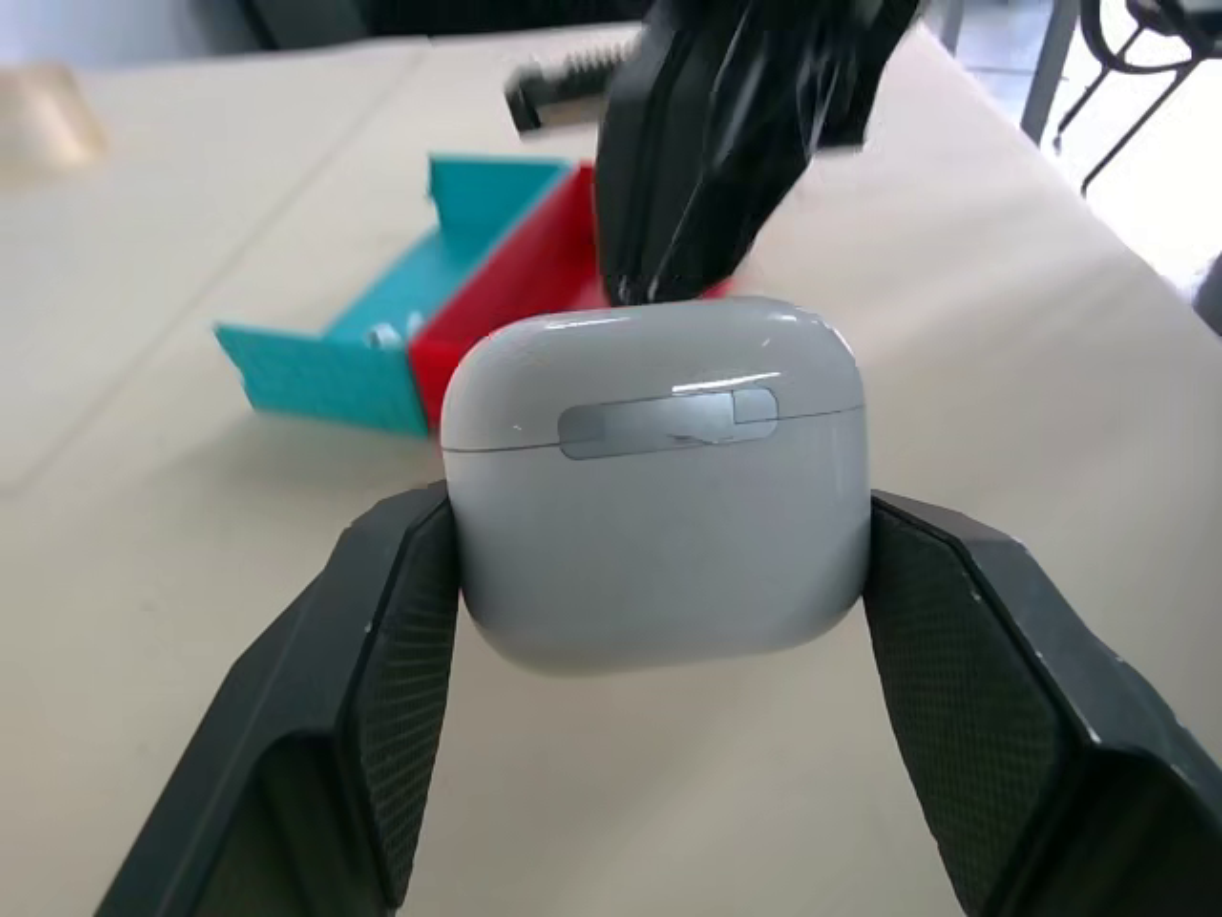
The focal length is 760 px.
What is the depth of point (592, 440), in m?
0.088
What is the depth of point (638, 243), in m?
0.117
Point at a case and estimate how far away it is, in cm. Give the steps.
Location: (659, 478)
Opposite edges: (453, 506), (867, 464)
Apparent span = √((867 − 453)² + (506 − 464)²) = 416 px
Real span ≈ 5.1 cm
Depth = focal length × real span / apparent span = 760 × 5.1 / 416 = 9.3 cm
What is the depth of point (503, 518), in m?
0.089
